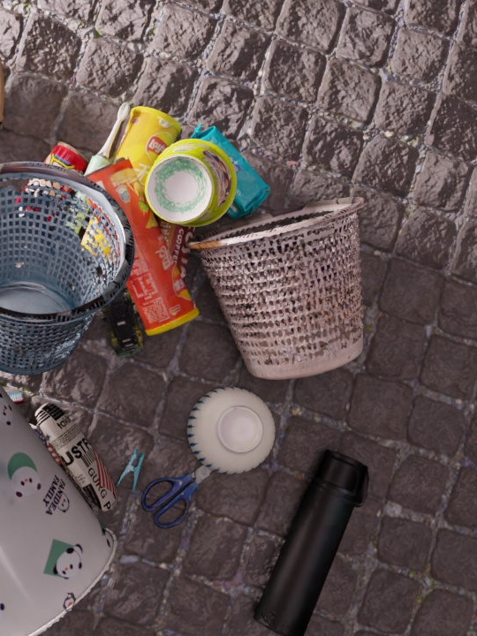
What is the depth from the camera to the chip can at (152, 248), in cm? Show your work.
Opposite edges: (117, 160), (176, 327)
Real size across the line of sight ~ 21.9 cm
Apparent size = sqrt((176 - 117)**2 + (327 - 160)**2) = 177 px
Focal length ~ 810 px
Depth = focal length * real size / apparent size = 810 * 21.9 / 177 = 100.2 cm
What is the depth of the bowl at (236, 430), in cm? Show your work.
Opposite edges: (186, 430), (276, 430)
Real size across the line of sight ~ 11.7 cm
Apparent size = 276 - 186 = 90 px
Depth = focal length * real size / apparent size = 810 * 11.7 / 90 = 105.3 cm
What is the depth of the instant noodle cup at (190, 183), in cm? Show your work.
Opposite edges: (144, 183), (236, 183)
Real size across the line of sight ~ 11.2 cm
Apparent size = 236 - 144 = 92 px
Depth = focal length * real size / apparent size = 810 * 11.2 / 92 = 98.6 cm
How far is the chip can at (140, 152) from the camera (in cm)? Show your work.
Opposite edges: (177, 120), (181, 272)
Real size across the line of sight ~ 20.3 cm
Apparent size = sqrt((181 - 177)**2 + (272 - 120)**2) = 152 px
Depth = focal length * real size / apparent size = 810 * 20.3 / 152 = 108.2 cm
